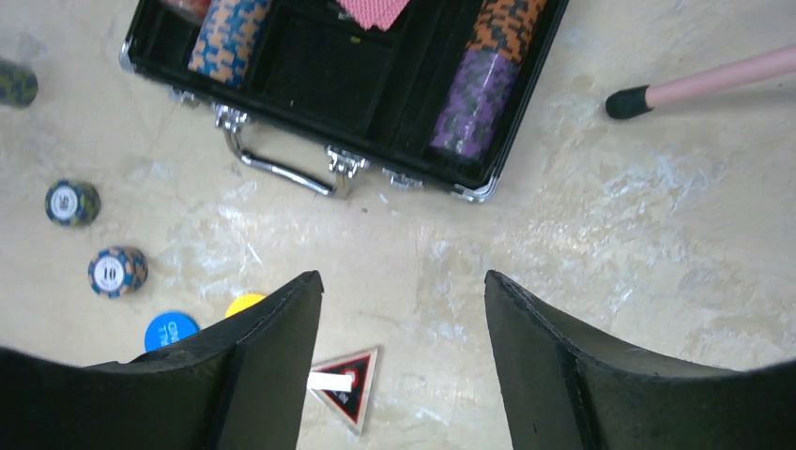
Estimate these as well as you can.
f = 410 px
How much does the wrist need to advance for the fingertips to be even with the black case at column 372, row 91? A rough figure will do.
Roughly 20 cm.
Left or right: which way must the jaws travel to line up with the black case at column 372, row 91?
Confirmed: left.
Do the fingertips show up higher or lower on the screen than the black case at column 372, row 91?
The fingertips are lower in the frame.
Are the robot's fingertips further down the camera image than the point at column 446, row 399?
No.
